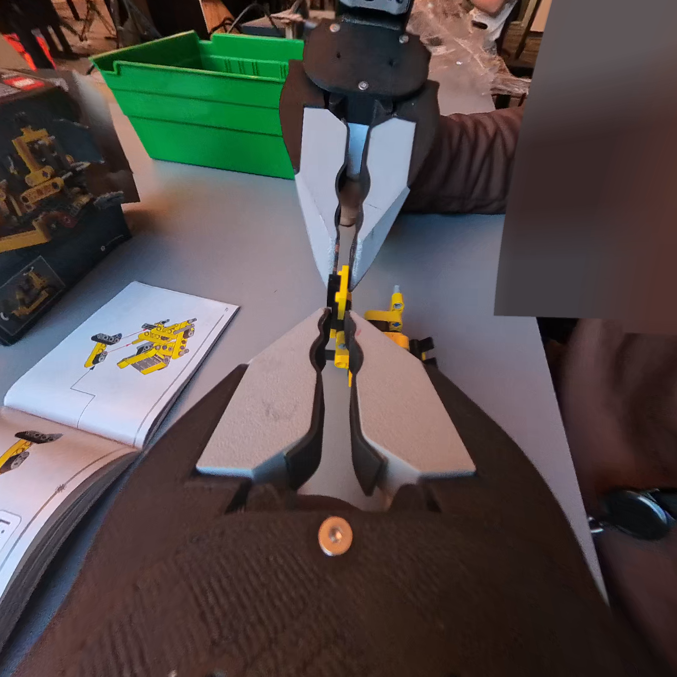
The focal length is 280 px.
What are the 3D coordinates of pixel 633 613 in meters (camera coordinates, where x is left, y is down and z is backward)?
(-0.178, 0.166, -0.172)

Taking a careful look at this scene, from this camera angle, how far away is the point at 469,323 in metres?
0.232

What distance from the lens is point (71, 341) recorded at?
0.678ft

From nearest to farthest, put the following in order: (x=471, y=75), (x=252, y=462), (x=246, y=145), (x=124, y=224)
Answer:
(x=252, y=462), (x=124, y=224), (x=246, y=145), (x=471, y=75)

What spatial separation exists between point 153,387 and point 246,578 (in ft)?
0.585

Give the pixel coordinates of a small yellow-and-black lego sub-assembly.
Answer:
(340, 311)

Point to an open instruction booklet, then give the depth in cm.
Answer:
[128,359], 20.0 cm

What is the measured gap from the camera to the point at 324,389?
19.3cm

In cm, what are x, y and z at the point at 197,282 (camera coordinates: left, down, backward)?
(12.5, -5.0, -25.3)

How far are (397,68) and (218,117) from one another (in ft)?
0.846

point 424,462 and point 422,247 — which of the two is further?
point 422,247

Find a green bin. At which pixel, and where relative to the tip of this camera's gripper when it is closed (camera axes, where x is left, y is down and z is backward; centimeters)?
(205,110), offset (15.1, -24.5, -17.1)

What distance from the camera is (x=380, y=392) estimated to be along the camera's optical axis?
0.085m

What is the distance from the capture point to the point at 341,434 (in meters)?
0.176

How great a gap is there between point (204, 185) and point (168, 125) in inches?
3.18

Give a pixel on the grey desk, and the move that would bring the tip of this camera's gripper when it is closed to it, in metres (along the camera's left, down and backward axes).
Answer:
(227, 234), offset (0.115, -0.093, -0.143)

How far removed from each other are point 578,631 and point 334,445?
0.138 meters

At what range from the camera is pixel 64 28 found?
328.7 centimetres

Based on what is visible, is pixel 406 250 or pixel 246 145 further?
pixel 246 145

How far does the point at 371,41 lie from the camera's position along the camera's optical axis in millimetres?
164

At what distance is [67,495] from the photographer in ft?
0.418
